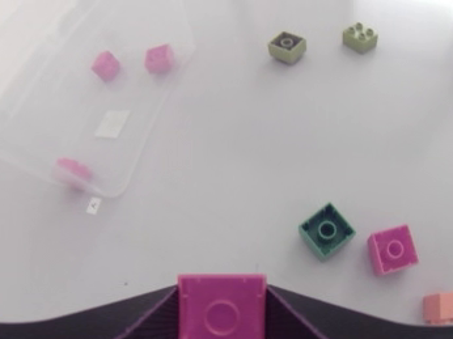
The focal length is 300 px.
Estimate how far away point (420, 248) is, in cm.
20.2
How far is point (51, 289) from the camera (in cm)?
28.0
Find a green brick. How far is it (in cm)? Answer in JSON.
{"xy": [327, 231], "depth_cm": 21.4}
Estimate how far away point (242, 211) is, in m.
0.254
